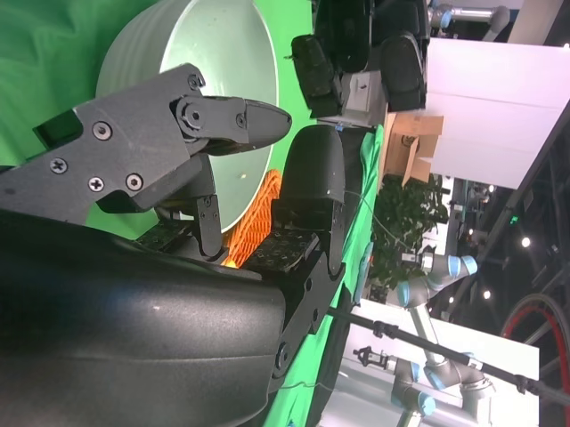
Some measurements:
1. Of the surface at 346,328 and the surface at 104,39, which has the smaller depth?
the surface at 104,39
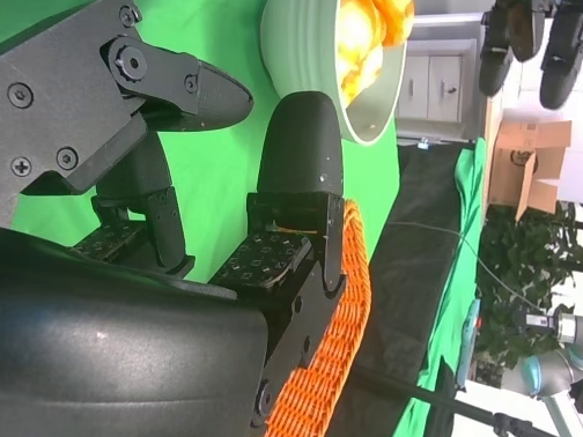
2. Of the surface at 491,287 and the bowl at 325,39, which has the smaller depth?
the bowl at 325,39
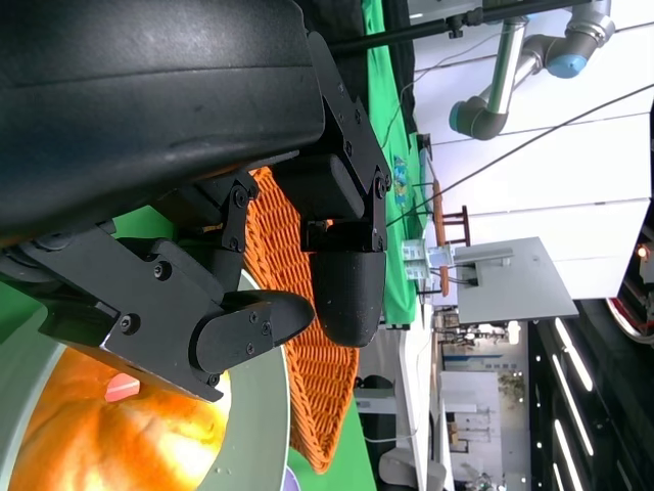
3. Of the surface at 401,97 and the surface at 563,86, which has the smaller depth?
the surface at 401,97
